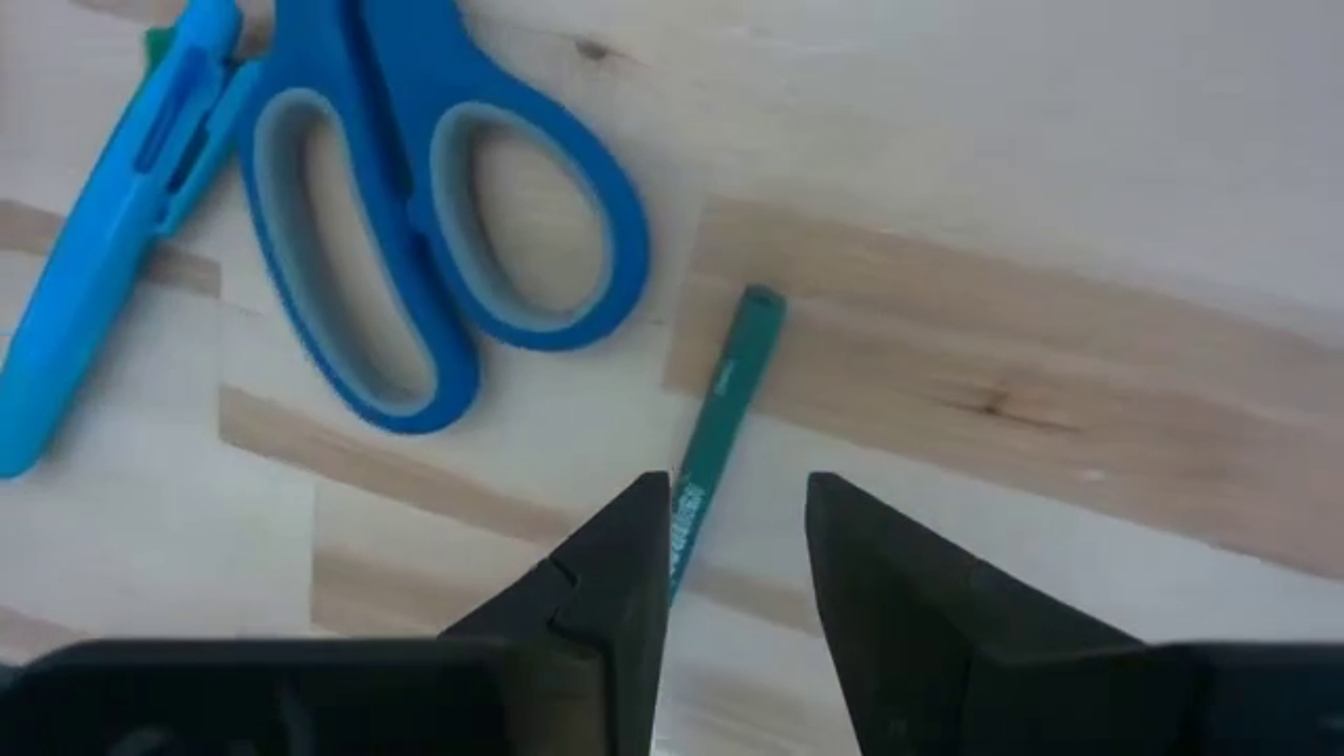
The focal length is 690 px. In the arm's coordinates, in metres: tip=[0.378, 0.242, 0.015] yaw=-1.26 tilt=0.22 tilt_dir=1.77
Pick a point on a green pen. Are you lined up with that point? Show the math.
Green pen: at (719, 421)
Where the gripper would land: (759, 439)
Gap right in the picture ~ -0.008 m
Gap up in the picture ~ 0.006 m
Picture right, in the arm's axes = (cos(yaw), sin(yaw)) = (cos(-1.26), sin(-1.26)) = (0.306, -0.952)
Picture up, in the arm's axes = (-sin(yaw), cos(yaw)) = (0.952, 0.306)
Move = gap right * picture right + gap up * picture up = -0.008 * (0.306, -0.952) + 0.006 * (0.952, 0.306) = (0.003, 0.009) m
Target = tip + move = (0.378, 0.242) + (0.003, 0.009) = (0.381, 0.251) m
Distance to move = sqrt(0.003**2 + 0.009**2) = 0.009 m
Lined up (within 0.02 m)? 0.009 < 0.02, so yes
